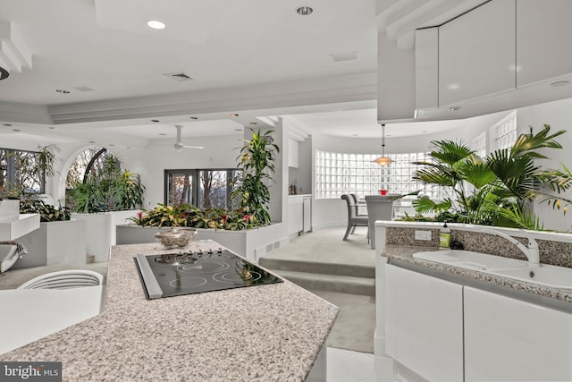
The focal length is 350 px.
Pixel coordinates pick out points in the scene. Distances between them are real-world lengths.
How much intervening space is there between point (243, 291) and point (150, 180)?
9318 mm

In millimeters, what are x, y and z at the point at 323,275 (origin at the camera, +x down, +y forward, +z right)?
(1136, 4676, 514)

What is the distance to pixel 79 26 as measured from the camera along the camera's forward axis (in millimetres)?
3027

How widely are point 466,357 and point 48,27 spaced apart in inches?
159

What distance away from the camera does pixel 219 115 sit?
5.18 meters

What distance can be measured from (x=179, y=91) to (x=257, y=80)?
4.36ft

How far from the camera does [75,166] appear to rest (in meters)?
10.4

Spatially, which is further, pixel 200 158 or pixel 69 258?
pixel 200 158

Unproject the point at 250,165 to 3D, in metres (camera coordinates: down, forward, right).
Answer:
(-0.42, 5.66, -0.58)

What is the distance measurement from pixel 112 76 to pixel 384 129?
5.68 m

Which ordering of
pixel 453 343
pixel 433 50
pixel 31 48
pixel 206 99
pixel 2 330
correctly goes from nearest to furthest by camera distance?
pixel 2 330, pixel 453 343, pixel 433 50, pixel 31 48, pixel 206 99

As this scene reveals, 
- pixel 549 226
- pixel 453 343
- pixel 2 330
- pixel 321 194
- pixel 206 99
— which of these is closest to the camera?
pixel 2 330

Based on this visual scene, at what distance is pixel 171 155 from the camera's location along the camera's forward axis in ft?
31.6

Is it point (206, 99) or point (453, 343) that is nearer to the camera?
point (453, 343)

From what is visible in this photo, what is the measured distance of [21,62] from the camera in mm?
3465

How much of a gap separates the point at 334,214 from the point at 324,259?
4.36 m

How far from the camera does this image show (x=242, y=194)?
565 centimetres

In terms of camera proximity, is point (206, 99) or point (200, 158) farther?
point (200, 158)

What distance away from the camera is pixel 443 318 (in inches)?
79.2

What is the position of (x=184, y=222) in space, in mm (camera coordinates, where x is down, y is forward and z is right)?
(490, 5422, -1591)

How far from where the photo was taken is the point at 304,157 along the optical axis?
8102 mm

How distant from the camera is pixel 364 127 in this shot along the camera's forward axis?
7.62 m

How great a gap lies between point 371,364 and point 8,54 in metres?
4.18
